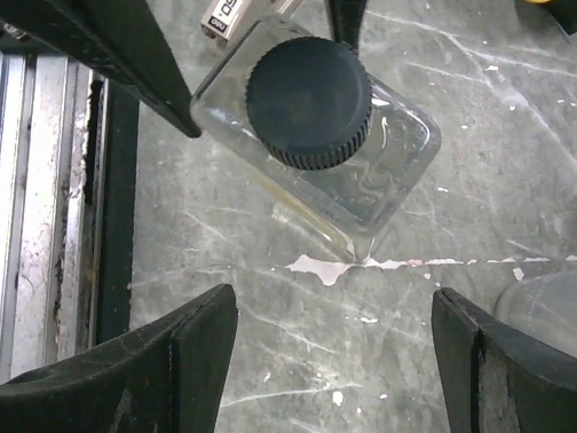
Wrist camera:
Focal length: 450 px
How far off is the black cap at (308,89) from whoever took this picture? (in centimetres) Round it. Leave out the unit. 12
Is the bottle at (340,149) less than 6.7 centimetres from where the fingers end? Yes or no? yes
